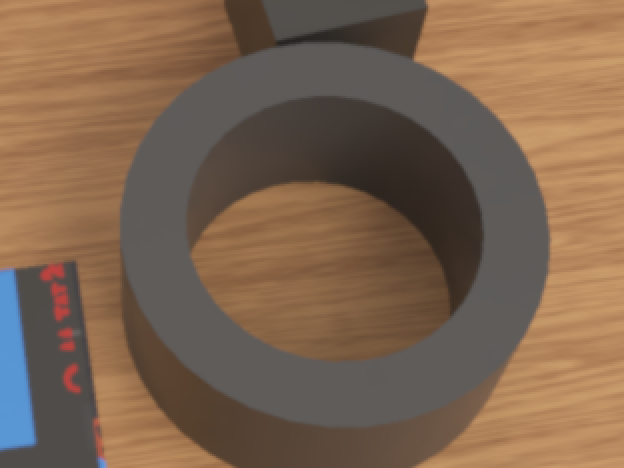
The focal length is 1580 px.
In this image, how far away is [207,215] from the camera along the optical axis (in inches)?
17.56

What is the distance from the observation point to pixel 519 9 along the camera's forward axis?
49.9 centimetres

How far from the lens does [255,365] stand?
385 millimetres

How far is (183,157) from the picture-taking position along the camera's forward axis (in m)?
0.409
